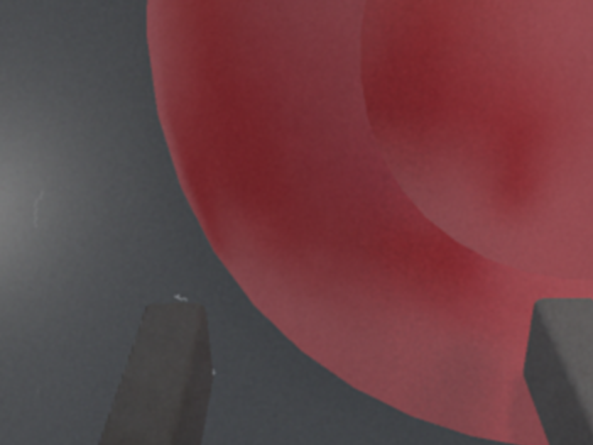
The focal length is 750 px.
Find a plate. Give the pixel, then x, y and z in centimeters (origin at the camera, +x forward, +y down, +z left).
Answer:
(522, 120), at (18.2, -2.4, -5.5)

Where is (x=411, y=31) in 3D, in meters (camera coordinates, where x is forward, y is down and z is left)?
(0.176, -0.044, -0.027)

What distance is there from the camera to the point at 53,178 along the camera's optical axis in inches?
8.32

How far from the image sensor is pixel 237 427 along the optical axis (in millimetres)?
247

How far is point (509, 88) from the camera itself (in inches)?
7.03

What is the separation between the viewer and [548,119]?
0.181m

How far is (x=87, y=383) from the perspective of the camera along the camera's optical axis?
0.246 m

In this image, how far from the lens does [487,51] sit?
0.175 m

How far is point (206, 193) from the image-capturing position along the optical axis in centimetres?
18.3

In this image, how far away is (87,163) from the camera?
0.681 feet
